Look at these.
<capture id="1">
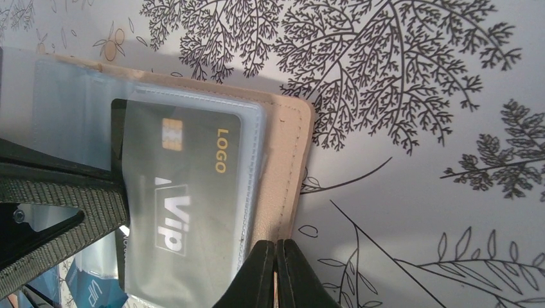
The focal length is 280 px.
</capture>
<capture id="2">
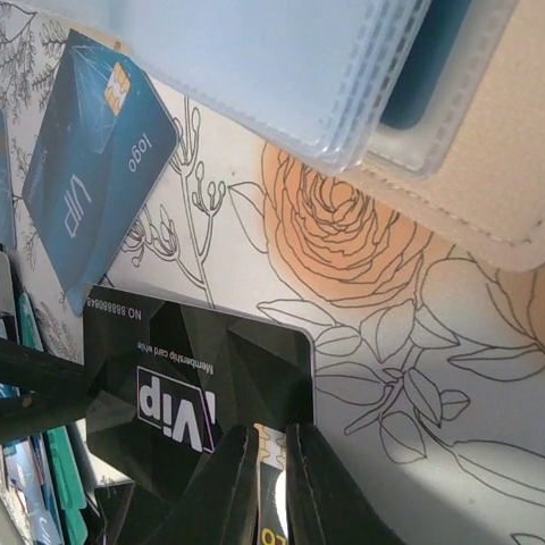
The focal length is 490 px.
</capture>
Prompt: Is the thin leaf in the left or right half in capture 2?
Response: Right

